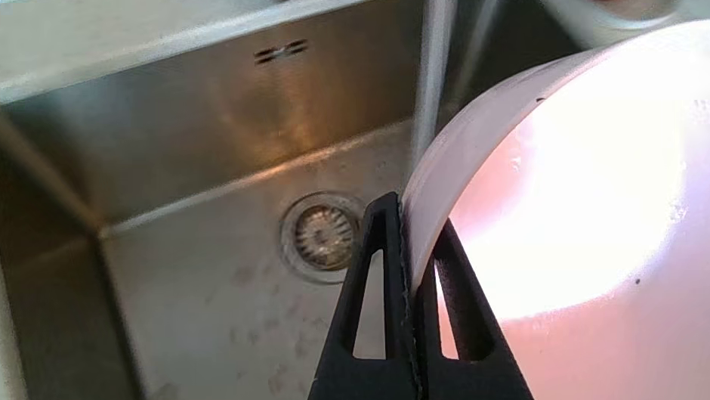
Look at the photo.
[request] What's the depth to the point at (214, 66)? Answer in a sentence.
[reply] The camera is separated from the point at (214, 66) by 440 mm.
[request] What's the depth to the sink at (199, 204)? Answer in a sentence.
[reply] The camera is separated from the sink at (199, 204) by 566 mm.
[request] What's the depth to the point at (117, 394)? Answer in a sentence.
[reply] The camera is separated from the point at (117, 394) by 403 mm.
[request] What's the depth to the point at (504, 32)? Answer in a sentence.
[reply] The camera is separated from the point at (504, 32) by 544 mm.
